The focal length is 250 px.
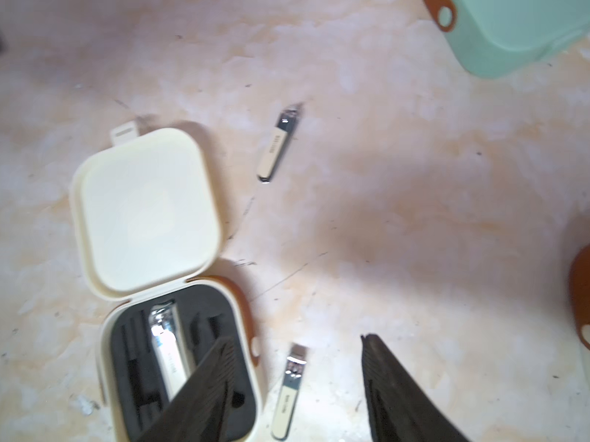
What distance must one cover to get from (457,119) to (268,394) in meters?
0.236

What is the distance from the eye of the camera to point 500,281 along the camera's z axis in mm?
174

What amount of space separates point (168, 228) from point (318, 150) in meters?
0.132

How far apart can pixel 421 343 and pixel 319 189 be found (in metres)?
0.124

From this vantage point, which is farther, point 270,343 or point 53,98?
point 53,98

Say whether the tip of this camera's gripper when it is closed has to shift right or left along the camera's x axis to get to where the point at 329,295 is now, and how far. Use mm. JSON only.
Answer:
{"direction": "right", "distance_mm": 26}

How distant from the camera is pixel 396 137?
0.192m

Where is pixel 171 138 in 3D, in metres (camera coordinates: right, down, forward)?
(-0.101, -0.063, 0.202)

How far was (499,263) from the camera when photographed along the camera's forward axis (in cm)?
17.5

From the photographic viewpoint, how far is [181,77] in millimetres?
214

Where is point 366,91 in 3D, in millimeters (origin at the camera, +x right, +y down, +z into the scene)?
(57, -97, 198)

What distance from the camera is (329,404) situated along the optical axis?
6.86 inches

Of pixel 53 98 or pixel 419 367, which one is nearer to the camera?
pixel 419 367

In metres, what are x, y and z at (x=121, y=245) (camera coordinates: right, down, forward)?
(-0.134, 0.018, 0.190)

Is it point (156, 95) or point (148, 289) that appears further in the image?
point (156, 95)

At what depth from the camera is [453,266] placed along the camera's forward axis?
0.584 ft

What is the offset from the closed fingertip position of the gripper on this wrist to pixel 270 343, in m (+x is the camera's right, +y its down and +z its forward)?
(-0.018, 0.034, 0.087)

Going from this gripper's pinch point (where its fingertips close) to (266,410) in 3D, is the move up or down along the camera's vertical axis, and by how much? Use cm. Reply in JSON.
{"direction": "down", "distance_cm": 7.6}

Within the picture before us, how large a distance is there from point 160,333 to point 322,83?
21.5 centimetres

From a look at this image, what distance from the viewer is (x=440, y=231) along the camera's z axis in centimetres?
18.1

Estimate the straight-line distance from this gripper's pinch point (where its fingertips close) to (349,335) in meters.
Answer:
0.095

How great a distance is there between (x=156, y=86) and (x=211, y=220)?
0.407 ft

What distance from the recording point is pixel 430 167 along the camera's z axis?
18.7cm

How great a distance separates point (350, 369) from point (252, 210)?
12.9 centimetres

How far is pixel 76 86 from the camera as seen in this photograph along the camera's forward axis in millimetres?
222
